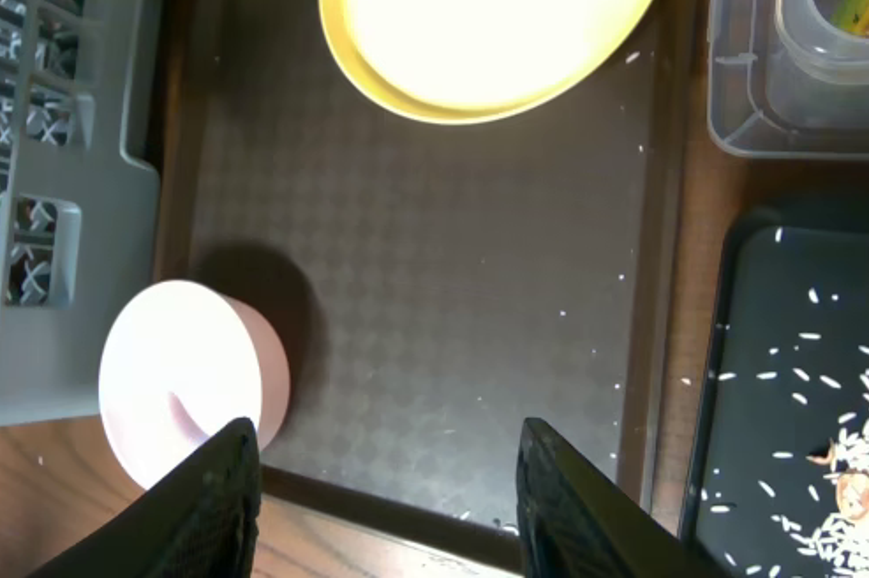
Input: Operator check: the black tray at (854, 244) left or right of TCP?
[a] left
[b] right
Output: b
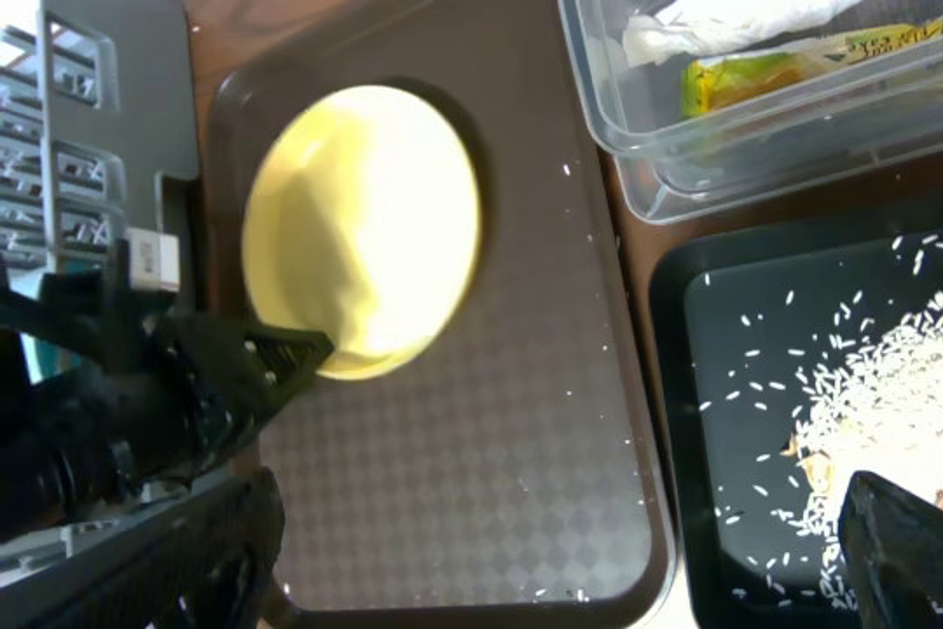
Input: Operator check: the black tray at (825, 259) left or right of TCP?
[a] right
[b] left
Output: a
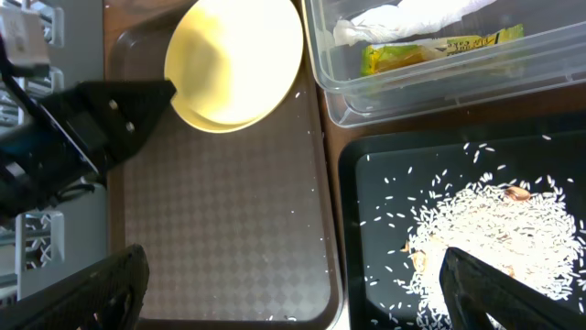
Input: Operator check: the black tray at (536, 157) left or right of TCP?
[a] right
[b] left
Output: a
